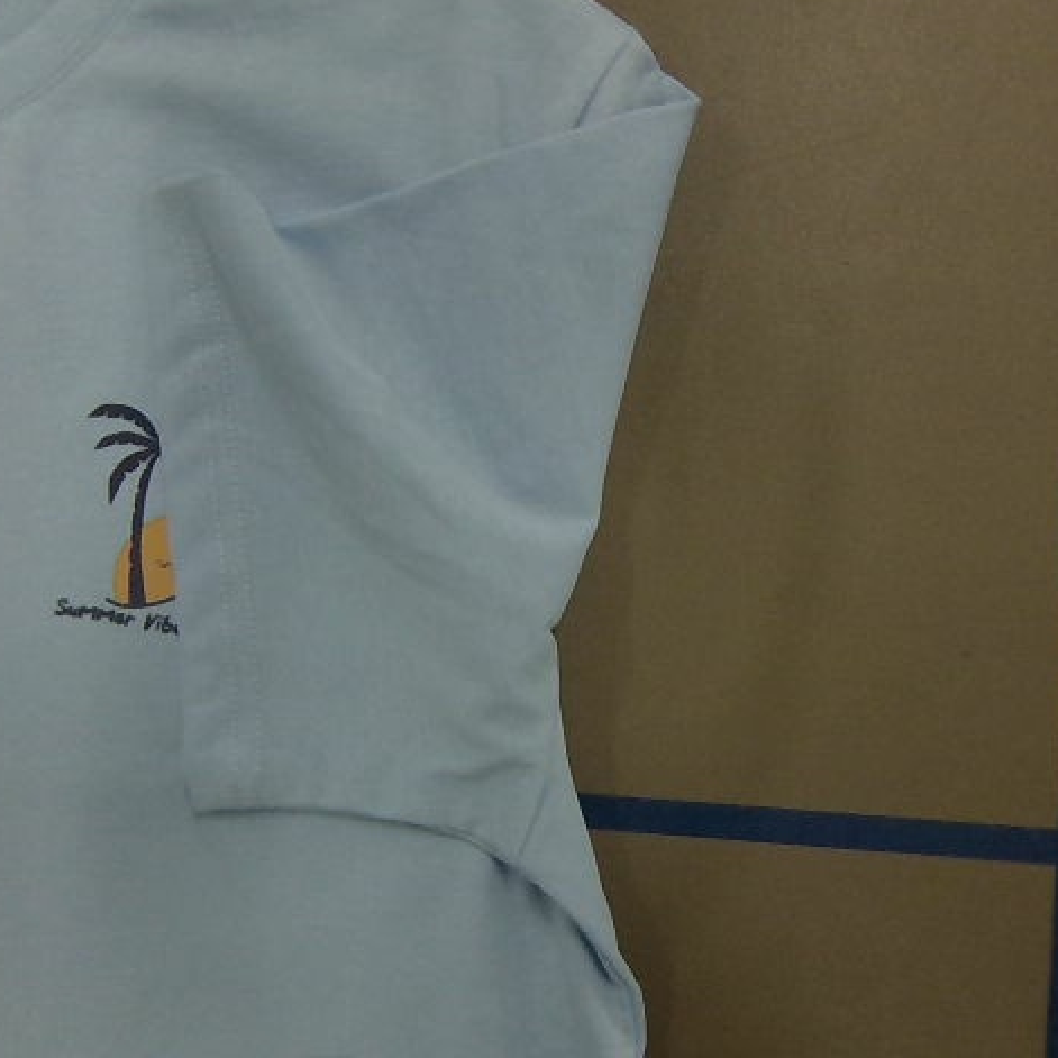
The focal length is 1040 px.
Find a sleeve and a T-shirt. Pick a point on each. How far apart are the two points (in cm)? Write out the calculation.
Sleeve: at (396, 362), depth: about 30.3 cm
T-shirt: at (257, 277), depth: about 30.5 cm
Offset in the image plane: about 4.8 cm
Depth offset = 30.5 - 30.3 = 0.2 cm
Straight-line distance = sqrt(offset in the image plane^2 + depth offset^2) = sqrt(4.8^2 + 0.2^2) = 4.8 cm
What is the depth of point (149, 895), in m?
0.294
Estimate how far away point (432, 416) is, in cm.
30.2
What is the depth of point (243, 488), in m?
0.300
